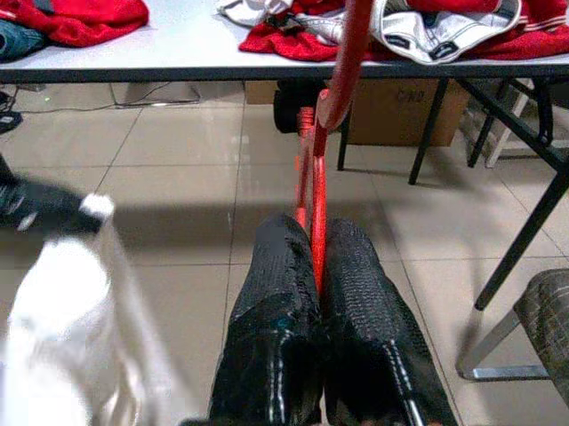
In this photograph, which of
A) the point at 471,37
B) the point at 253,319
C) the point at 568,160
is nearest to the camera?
the point at 253,319

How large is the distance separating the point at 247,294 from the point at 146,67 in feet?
1.61

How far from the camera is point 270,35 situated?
22.74 inches

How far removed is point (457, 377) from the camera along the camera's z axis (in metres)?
0.87

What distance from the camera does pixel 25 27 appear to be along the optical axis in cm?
51.5

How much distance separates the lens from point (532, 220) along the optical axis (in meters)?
0.80

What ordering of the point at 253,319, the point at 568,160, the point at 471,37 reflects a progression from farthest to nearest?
the point at 568,160 → the point at 471,37 → the point at 253,319

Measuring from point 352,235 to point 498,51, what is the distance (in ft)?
1.85

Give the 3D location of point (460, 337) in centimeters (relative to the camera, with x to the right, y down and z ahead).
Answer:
(46.3, 33.2, 94.2)

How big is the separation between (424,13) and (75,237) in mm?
525

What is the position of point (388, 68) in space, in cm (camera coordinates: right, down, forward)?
(14.6, -19.5, 49.8)

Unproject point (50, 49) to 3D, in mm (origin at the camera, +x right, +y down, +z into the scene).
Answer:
(-335, -234, 527)

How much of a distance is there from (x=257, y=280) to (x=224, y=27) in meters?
0.65

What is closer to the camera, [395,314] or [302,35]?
[395,314]

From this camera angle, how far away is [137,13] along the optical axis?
2.013ft

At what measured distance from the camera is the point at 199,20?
641mm

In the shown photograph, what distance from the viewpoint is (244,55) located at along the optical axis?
0.52 meters

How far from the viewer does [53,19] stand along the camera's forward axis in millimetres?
531

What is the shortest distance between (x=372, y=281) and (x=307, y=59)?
0.49 meters

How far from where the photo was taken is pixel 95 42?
1.809ft

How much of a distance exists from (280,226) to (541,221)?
3.003 ft

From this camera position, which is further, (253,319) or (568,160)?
(568,160)
